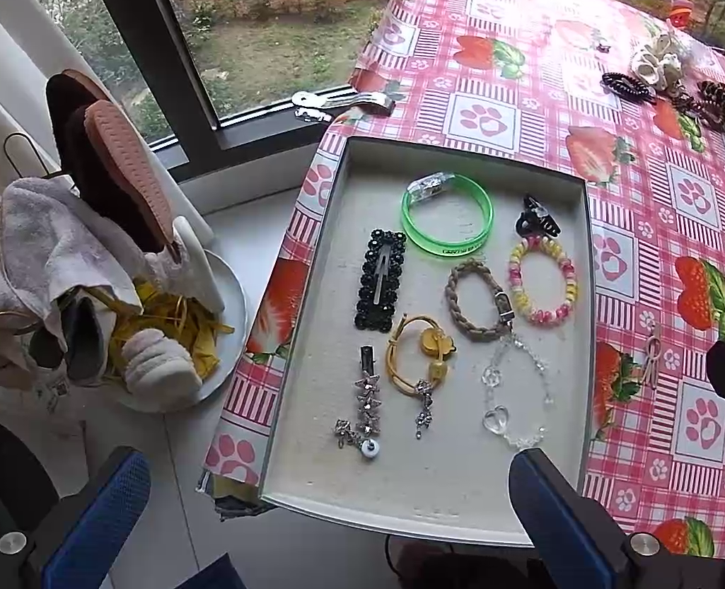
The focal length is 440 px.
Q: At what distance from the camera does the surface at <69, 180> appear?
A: approx. 44.3 centimetres
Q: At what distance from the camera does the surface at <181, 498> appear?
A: approx. 79.4 centimetres
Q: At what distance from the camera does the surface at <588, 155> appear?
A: approx. 39.6 centimetres
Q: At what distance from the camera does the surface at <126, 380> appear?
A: approx. 64.9 centimetres
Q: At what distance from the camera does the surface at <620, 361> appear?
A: approx. 31.4 centimetres
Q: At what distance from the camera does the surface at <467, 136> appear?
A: approx. 40.3 centimetres
